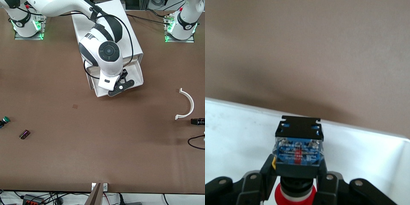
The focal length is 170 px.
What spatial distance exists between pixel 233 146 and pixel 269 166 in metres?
0.09

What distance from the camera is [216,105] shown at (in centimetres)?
18.7

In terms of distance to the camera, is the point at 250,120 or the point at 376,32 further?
the point at 376,32

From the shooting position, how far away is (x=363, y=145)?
190mm

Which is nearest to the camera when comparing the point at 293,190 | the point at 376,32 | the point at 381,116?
the point at 293,190

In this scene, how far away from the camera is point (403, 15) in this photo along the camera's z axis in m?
0.27

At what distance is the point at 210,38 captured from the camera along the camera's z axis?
326mm

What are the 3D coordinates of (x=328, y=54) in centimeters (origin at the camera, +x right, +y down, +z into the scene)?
(3.7, -8.8, 29.9)

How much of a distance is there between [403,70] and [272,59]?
237 millimetres

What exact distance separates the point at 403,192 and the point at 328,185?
0.11 metres

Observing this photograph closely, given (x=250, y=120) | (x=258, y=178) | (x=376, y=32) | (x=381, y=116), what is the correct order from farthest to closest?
(x=381, y=116) > (x=376, y=32) > (x=250, y=120) > (x=258, y=178)

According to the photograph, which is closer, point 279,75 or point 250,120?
point 250,120

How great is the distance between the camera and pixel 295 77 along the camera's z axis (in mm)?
316

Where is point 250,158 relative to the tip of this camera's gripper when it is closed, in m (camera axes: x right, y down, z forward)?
(-0.061, 0.010, 0.043)

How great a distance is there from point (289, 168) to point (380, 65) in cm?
24.5

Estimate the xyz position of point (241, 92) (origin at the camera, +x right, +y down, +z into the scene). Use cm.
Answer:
(-13.4, -2.1, 33.9)

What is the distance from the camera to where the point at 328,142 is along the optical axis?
0.20 metres

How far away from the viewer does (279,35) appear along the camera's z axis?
1.002 feet

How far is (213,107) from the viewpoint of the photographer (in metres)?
0.19

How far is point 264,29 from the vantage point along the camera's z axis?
0.31 meters

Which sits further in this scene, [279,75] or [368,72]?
[279,75]

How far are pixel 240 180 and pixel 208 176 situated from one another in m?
0.13

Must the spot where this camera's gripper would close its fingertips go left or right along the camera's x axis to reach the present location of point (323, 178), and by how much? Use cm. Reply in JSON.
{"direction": "right", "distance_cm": 2.2}

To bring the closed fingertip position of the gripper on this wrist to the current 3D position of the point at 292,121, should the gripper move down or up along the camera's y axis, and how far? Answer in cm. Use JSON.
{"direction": "up", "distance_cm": 4.4}

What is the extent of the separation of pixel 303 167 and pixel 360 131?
89 millimetres

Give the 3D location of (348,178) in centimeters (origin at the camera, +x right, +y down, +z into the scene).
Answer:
(5.1, 9.5, 20.5)

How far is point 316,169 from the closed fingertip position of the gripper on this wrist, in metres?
0.04
